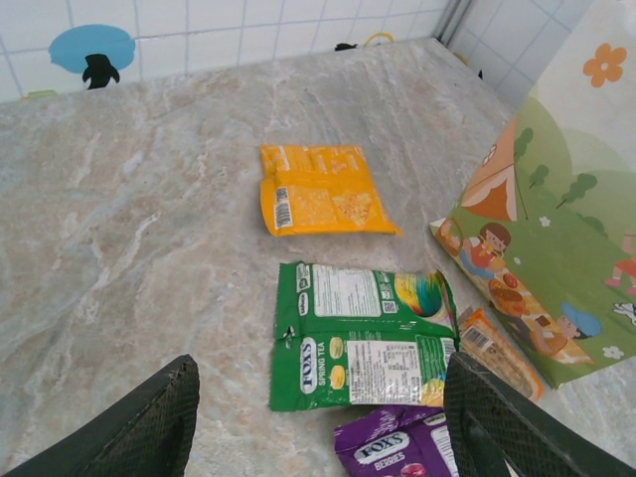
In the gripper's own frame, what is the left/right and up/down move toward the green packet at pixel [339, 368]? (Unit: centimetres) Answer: The in-plane displacement from the gripper axis to the green packet at pixel [339, 368] amounts to 1.6 cm right and 15.8 cm down.
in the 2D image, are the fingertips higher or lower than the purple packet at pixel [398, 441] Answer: The fingertips are higher in the 2D image.
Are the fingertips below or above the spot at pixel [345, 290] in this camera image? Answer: In the camera image, the fingertips are below the spot at pixel [345, 290].
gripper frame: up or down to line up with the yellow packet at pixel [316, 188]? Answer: In the tool frame, the vertical direction toward the yellow packet at pixel [316, 188] is down.
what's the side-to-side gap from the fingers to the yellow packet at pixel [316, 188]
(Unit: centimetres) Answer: Compared with the fingertips, the yellow packet at pixel [316, 188] sits off to the side by 0.3 cm left.
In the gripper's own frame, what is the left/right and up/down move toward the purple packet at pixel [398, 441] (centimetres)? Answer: The in-plane displacement from the gripper axis to the purple packet at pixel [398, 441] amounts to 6.0 cm right and 19.6 cm down.
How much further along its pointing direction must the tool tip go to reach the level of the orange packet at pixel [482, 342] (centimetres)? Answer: The forward offset of the orange packet at pixel [482, 342] from the gripper's fingertips along the tool axis is 21.2 cm.
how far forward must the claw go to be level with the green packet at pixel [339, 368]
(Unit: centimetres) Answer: Depth-wise, along the approach, the green packet at pixel [339, 368] lies in front of the fingers by 15.7 cm.
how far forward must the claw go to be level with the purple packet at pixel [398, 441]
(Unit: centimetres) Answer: In the pointing direction, the distance still to close between the jaws and the purple packet at pixel [398, 441] is 12.0 cm.
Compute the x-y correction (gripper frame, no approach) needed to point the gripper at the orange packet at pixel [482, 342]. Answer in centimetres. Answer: Aligning the claw with the orange packet at pixel [482, 342] in gripper coordinates takes 15.4 cm right and 18.1 cm down.
